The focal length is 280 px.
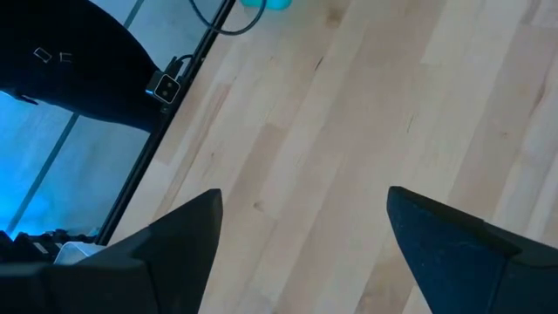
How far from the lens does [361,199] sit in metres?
0.38

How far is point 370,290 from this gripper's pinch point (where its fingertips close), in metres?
0.30

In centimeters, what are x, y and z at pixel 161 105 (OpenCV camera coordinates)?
(-22.4, -9.6, 53.2)

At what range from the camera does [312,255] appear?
1.255 ft

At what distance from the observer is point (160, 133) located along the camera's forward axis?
21.14 inches

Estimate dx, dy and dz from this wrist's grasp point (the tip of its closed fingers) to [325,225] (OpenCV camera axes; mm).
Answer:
(54, 77, 279)

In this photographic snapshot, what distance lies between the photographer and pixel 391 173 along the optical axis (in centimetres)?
37.9

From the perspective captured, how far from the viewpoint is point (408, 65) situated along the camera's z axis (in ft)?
1.34

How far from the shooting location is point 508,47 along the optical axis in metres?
0.37

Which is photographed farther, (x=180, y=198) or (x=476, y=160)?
(x=180, y=198)

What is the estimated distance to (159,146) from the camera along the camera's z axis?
20.90 inches

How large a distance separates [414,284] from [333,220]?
0.12m

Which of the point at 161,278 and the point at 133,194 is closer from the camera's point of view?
the point at 161,278

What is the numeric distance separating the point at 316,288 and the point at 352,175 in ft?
0.52

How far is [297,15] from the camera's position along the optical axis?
0.50 meters

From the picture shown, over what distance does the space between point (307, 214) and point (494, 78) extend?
30.9cm

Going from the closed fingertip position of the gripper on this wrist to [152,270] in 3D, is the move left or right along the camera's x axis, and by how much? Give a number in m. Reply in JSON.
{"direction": "left", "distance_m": 0.037}

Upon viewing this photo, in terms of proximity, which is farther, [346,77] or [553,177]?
[346,77]

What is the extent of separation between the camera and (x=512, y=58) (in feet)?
1.19

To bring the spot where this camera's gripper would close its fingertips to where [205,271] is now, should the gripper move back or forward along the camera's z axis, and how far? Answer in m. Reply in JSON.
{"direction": "back", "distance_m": 0.021}

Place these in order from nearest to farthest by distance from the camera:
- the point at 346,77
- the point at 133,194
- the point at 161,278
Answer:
the point at 161,278 → the point at 346,77 → the point at 133,194

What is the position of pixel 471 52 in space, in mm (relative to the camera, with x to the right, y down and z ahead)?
(265, -143, 383)

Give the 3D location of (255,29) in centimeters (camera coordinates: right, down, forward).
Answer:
(-4.6, -24.0, 52.6)

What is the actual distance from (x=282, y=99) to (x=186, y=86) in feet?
0.68

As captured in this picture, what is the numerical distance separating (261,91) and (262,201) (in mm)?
190

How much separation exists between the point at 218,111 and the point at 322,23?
0.24m

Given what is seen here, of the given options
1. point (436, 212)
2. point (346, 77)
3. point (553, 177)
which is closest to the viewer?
point (436, 212)
